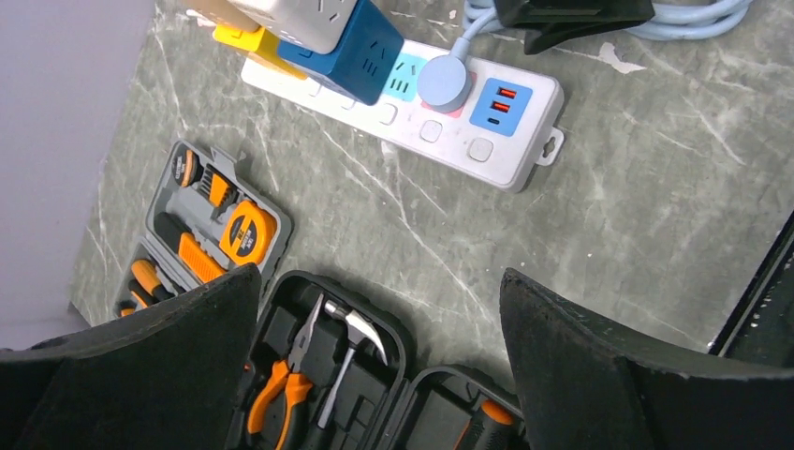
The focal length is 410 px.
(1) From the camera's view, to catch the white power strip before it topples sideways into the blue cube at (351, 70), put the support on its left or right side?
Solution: Left.
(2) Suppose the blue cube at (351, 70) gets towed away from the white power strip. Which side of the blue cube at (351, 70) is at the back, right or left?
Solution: Right.
